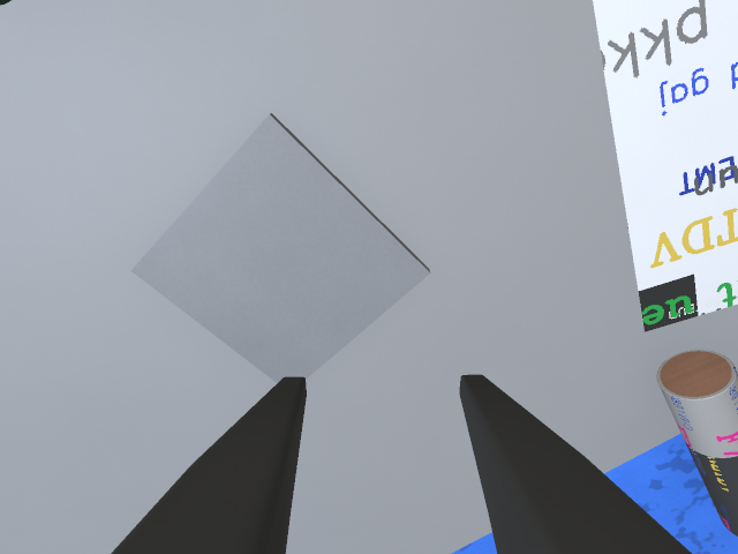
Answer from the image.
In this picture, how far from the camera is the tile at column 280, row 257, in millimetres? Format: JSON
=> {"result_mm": 120}
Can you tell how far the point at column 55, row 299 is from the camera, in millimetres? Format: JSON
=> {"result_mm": 128}
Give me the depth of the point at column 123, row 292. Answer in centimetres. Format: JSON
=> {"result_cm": 12.8}
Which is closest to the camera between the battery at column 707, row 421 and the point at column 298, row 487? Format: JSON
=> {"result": "battery at column 707, row 421"}
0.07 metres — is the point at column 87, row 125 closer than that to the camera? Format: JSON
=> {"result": false}
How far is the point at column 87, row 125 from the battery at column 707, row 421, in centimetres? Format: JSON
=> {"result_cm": 17.2}
